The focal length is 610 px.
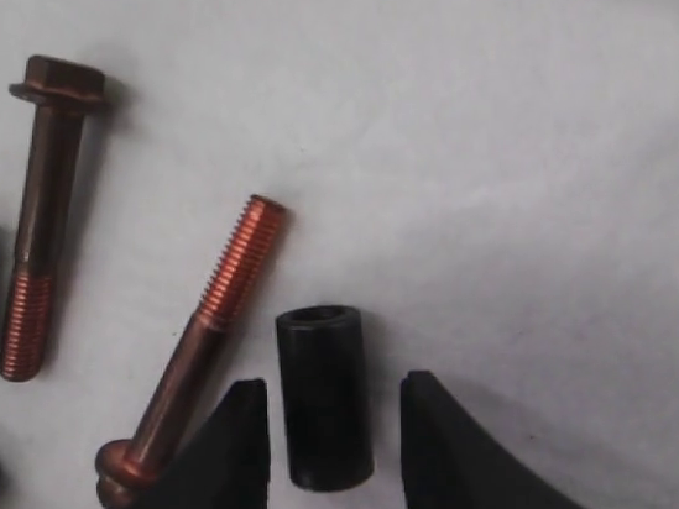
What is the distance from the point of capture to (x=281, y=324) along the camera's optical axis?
0.117 m

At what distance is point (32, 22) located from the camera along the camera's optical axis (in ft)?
0.445

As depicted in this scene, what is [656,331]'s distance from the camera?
12.2 centimetres

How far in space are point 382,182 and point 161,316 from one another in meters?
0.060

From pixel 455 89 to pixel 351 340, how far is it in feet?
0.180

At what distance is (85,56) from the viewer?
13.5cm

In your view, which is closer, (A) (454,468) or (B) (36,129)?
(A) (454,468)

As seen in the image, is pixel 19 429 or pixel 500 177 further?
pixel 19 429

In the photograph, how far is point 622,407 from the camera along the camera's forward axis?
12.5 centimetres

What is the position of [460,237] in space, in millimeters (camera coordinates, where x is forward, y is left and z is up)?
(127, -25, 4)

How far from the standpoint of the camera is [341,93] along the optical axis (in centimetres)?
12.7

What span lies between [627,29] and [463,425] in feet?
0.267

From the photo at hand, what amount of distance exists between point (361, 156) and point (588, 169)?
0.045m

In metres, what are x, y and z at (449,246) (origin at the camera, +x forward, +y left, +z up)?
(0.128, -0.023, 0.002)

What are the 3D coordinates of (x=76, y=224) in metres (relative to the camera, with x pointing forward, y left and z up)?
(0.141, 0.062, 0.007)

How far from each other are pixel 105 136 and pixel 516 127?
3.56 inches

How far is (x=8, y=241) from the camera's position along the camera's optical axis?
0.144m

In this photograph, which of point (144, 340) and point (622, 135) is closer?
point (622, 135)

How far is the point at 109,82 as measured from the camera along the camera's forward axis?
0.135m

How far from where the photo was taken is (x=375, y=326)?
0.433 ft

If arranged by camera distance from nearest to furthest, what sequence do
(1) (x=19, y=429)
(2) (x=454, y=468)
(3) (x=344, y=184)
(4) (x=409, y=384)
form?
(2) (x=454, y=468) < (4) (x=409, y=384) < (3) (x=344, y=184) < (1) (x=19, y=429)

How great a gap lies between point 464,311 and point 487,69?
0.164ft

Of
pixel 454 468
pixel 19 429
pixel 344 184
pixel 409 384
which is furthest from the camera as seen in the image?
pixel 19 429
